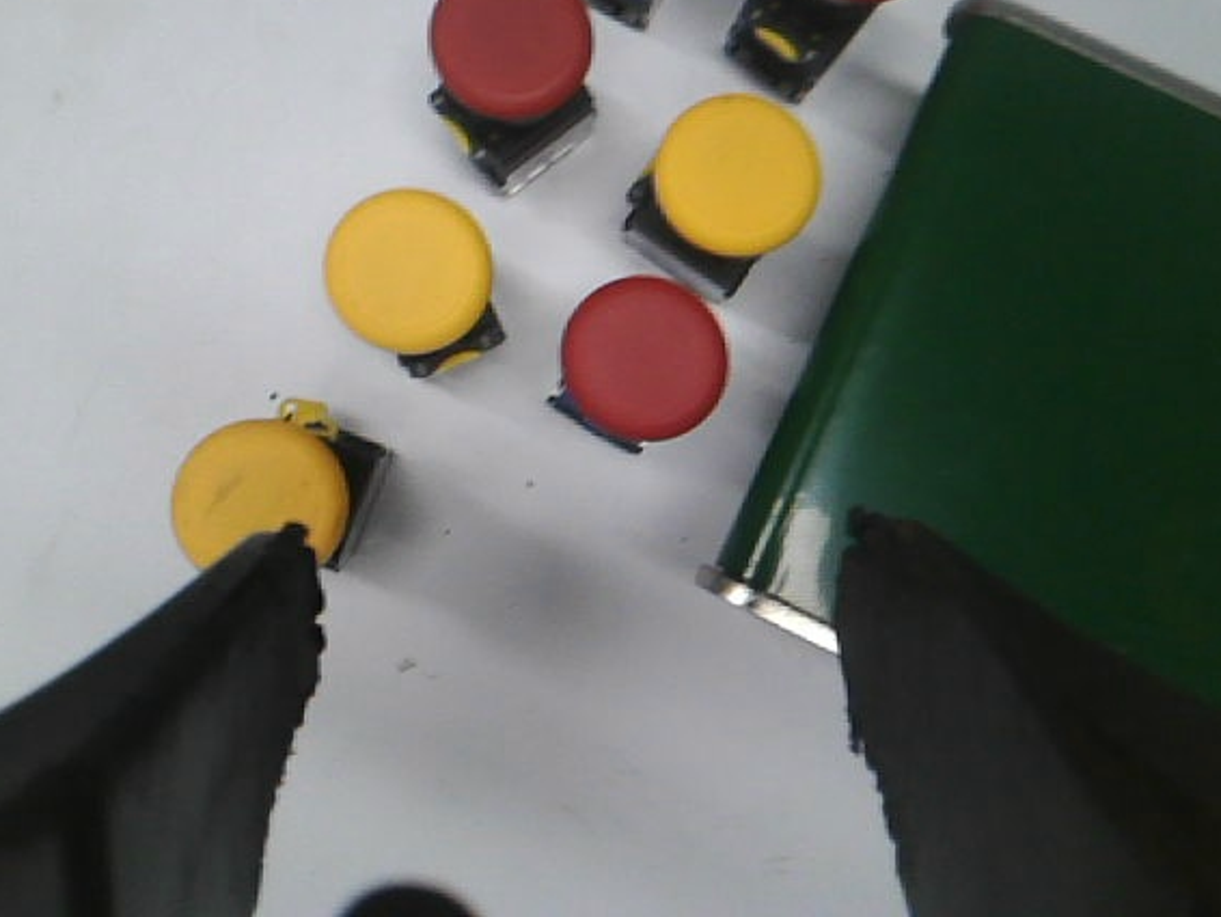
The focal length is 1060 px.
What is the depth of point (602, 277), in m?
0.317
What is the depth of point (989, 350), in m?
0.247
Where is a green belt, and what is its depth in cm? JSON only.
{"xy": [1049, 311], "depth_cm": 24.9}
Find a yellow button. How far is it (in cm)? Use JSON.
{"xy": [262, 495], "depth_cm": 23.3}
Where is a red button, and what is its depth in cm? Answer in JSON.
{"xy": [643, 354], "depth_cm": 23.8}
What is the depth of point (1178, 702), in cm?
7.9
